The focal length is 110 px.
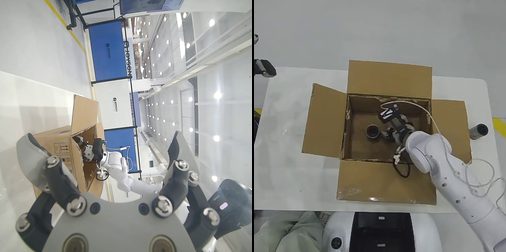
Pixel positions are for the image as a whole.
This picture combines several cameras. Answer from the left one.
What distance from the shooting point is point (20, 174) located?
30.9 cm

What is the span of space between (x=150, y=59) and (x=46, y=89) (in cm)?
743.5

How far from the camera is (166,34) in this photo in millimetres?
5166

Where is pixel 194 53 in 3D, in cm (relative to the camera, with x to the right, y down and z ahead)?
(246.4, -260.6, 409.5)

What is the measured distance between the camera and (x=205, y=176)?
4405 mm

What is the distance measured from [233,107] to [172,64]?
10.572 ft

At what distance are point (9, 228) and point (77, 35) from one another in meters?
3.353

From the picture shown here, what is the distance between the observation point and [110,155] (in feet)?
1.917

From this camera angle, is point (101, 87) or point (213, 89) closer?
point (101, 87)

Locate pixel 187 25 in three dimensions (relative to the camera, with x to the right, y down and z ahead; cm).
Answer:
(227.9, -374.6, 415.0)

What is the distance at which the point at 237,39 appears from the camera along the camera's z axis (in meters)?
2.511

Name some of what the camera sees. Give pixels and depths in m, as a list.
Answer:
- box (63, 143): 0.328 m

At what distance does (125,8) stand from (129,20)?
1.571 metres

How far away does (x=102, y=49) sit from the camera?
3014mm

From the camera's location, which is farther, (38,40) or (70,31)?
(70,31)

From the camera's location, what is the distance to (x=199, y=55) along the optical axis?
153.56 inches

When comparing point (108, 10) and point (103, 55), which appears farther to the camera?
point (103, 55)

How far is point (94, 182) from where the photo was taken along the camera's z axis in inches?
19.92
